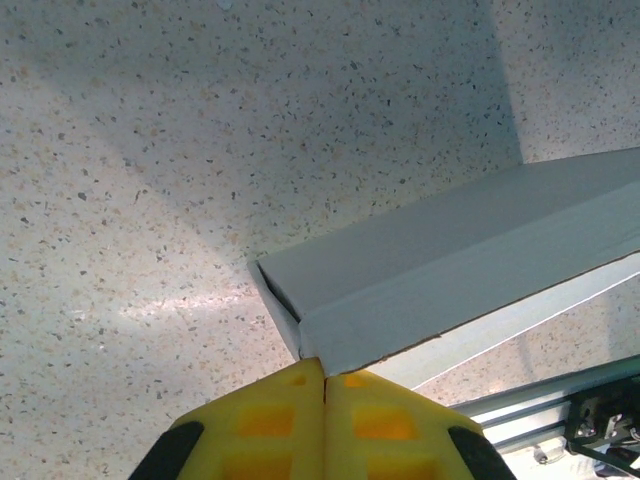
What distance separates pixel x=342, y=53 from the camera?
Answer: Roughly 209 millimeters
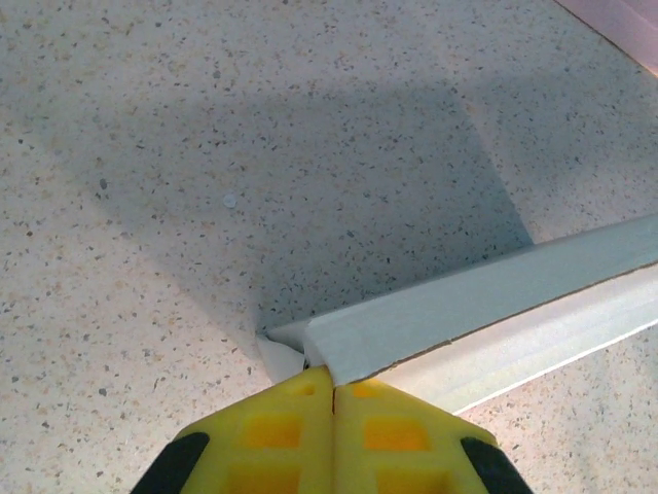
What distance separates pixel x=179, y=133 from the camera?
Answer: Roughly 216 millimeters
